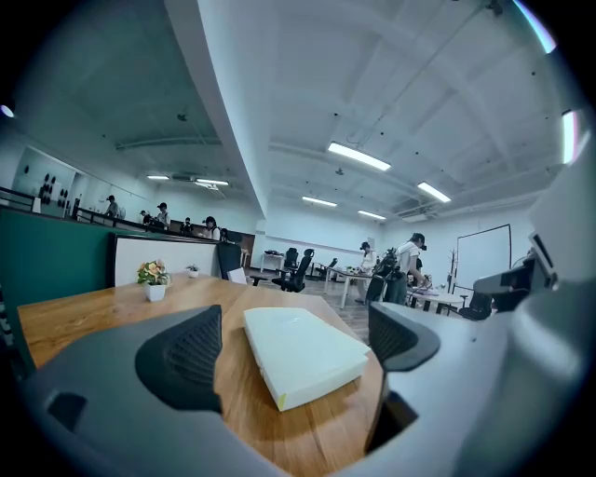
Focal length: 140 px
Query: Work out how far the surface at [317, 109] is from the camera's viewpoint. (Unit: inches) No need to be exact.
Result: Maybe 78 in.
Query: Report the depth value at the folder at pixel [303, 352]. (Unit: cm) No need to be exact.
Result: Approximately 25 cm.
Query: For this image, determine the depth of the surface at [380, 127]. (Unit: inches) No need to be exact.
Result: Depth: 80 in.
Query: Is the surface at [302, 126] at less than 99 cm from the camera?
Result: No.
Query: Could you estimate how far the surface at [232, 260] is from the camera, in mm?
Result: 1529 mm.
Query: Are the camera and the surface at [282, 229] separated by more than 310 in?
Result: No.
